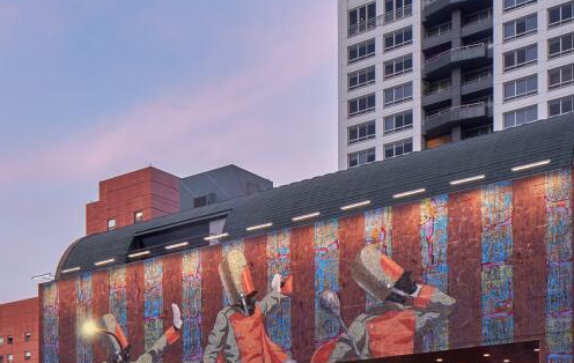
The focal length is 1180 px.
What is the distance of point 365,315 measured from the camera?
53.9 metres

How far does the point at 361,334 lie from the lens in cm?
5388

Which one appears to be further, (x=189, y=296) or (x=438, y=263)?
(x=189, y=296)

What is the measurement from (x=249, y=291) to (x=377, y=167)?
908 centimetres

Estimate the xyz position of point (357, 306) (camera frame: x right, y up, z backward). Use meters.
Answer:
(3.20, -5.77, -54.30)

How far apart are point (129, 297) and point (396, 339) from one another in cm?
1899

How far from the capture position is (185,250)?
63697 mm

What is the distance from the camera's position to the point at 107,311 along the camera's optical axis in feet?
221

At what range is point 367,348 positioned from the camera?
5369cm

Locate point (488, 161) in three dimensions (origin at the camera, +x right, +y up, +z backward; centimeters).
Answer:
(904, 89, -5347)

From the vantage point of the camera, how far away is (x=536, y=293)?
48690 millimetres

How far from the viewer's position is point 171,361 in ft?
205

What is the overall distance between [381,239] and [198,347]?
12.9m

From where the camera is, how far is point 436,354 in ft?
176

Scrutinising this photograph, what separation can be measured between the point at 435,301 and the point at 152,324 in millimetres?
18943

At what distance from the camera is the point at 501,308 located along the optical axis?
4954cm

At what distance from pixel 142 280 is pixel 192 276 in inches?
165

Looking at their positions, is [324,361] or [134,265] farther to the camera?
[134,265]

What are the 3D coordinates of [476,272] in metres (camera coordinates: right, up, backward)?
(8.01, -3.87, -50.47)

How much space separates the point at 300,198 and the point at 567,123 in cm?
1525

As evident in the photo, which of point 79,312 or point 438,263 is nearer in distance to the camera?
point 438,263
